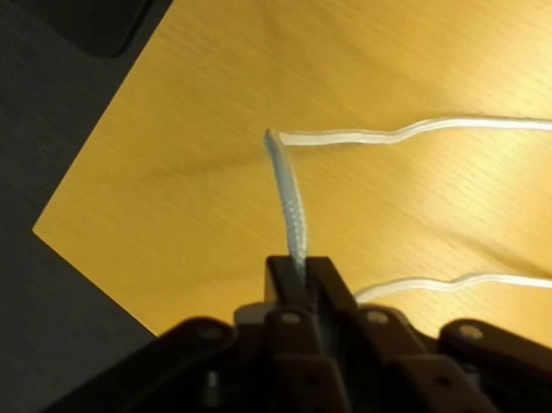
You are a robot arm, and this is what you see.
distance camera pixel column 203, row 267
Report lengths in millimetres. 444 millimeters
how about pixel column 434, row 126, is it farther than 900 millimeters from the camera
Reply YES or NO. NO
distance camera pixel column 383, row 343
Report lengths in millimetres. 121 millimeters
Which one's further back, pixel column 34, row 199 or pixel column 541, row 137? pixel column 34, row 199
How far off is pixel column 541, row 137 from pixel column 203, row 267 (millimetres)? 248 millimeters
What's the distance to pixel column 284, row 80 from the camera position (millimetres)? 398 millimeters
